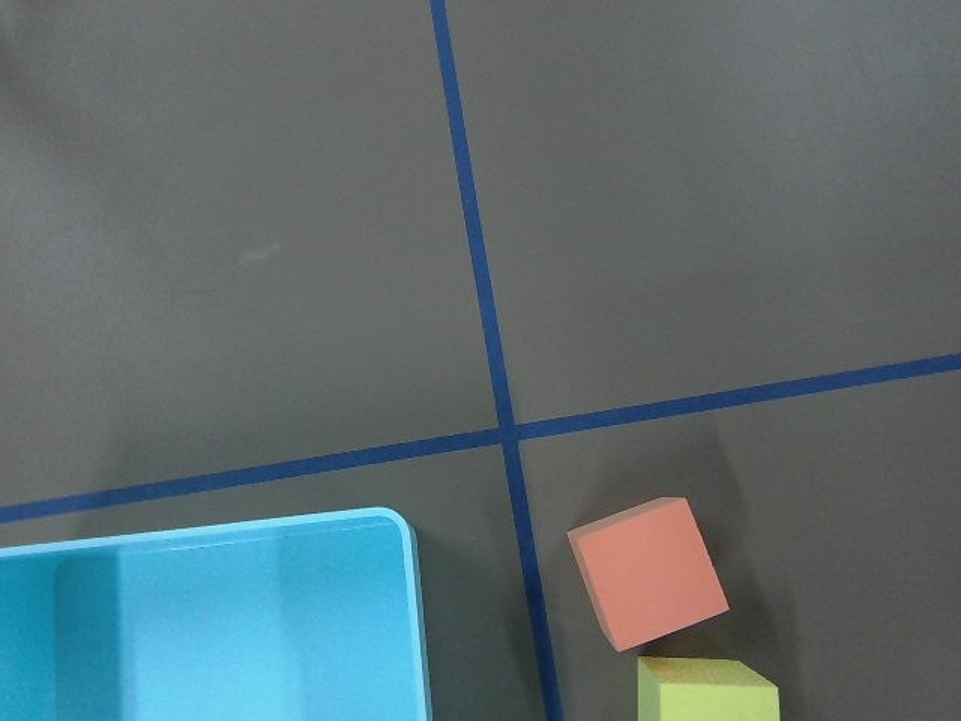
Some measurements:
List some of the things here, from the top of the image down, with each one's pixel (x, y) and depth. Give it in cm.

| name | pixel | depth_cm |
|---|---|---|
| red cube | [647, 571] | 37.4 |
| blue plastic bin | [319, 616] | 42.7 |
| yellow cube | [668, 688] | 36.5 |

